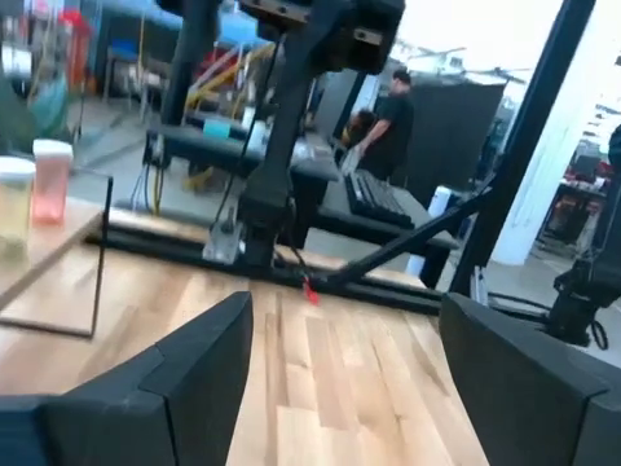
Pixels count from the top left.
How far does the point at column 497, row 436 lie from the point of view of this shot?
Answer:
Roughly 3.1 in from the viewpoint.
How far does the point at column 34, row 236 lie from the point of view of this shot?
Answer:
Roughly 12.1 in from the viewpoint.
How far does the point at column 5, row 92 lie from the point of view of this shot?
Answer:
Roughly 18.1 in from the viewpoint.
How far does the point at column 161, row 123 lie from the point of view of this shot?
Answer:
Roughly 38.7 in from the viewpoint.
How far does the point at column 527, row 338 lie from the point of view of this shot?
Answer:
Roughly 3.0 in from the viewpoint.
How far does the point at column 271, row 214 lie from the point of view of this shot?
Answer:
Roughly 24.9 in from the viewpoint.
